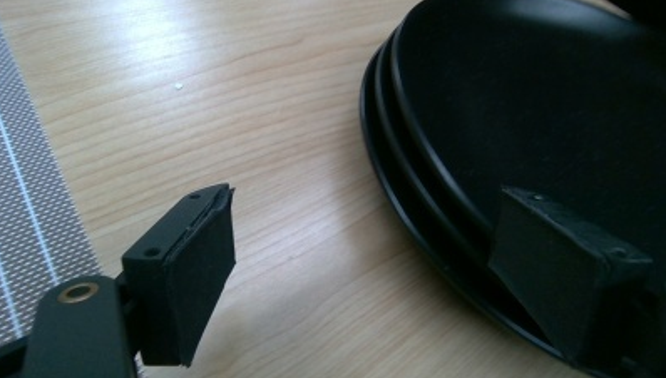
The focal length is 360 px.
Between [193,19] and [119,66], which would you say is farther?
[193,19]

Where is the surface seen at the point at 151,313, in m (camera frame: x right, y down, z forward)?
(-0.034, 0.023, 0.067)

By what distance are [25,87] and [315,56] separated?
14.3 centimetres

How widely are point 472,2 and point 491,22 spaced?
16 millimetres

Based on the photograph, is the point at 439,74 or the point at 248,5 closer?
the point at 439,74

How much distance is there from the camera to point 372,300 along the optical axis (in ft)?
0.46

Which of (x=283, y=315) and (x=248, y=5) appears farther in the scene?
(x=248, y=5)

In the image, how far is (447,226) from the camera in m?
0.12

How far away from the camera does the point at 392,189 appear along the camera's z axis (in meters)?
0.14

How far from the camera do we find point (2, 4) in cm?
18.8

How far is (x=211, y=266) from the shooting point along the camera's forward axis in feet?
0.28

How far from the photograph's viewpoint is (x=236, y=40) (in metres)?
0.21

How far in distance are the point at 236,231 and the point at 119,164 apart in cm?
5.8

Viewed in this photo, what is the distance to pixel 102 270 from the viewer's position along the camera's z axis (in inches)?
4.94

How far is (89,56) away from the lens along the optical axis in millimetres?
180

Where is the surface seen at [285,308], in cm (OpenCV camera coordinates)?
(-1.7, 4.3, 13.2)

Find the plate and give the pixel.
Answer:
[544, 104]

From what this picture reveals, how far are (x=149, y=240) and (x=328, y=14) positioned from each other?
22.1 cm
